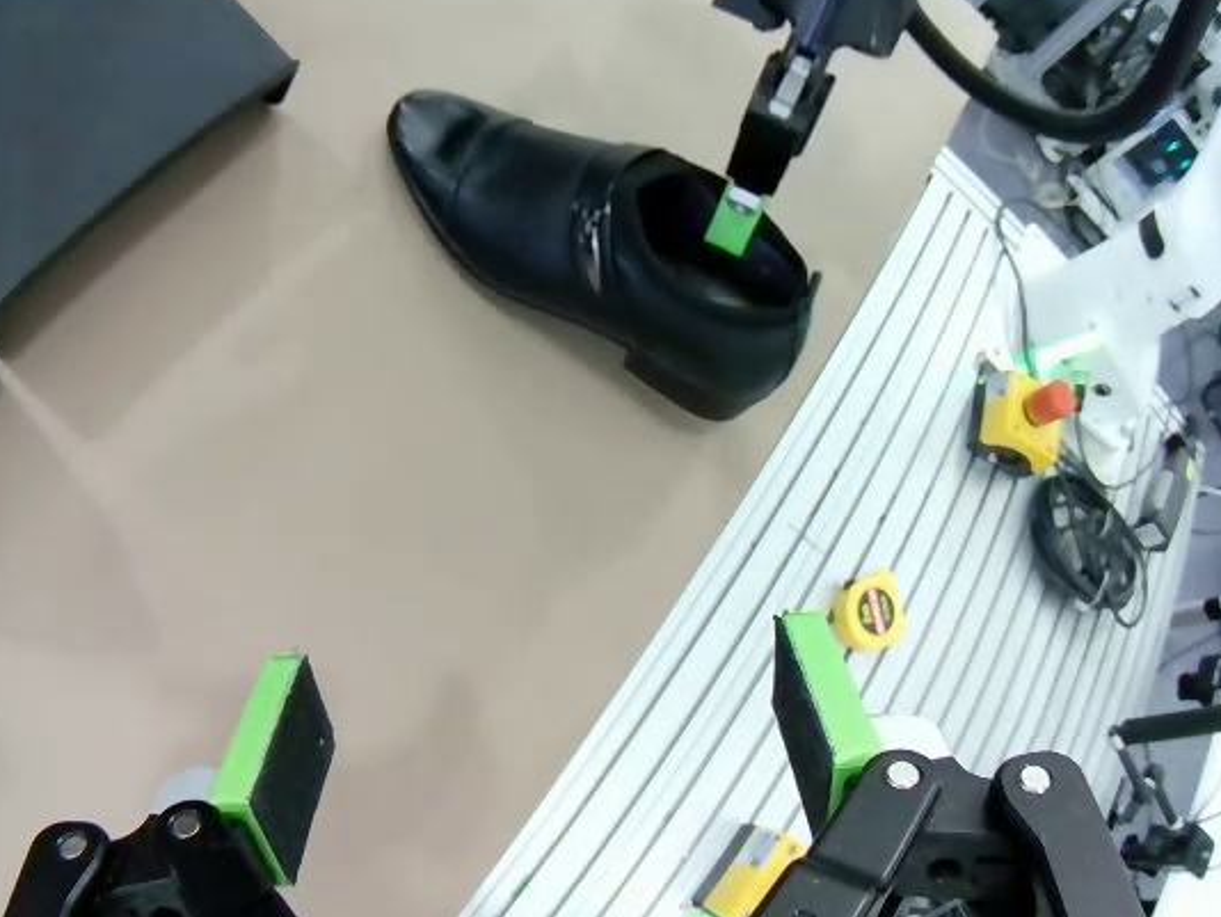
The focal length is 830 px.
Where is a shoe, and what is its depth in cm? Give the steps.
Position in the image: (575, 225)
Endpoints: (547, 312), (648, 149)
Size in pixels = sqrt((648 - 547)**2 + (312 - 149)**2) = 192 px
Physical size ~ 10.2 cm
Distance = focal length * physical size / size in pixels = 830 * 10.2 / 192 = 44.1 cm
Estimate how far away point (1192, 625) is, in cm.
105.1
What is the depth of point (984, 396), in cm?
74.1
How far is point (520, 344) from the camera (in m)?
0.47
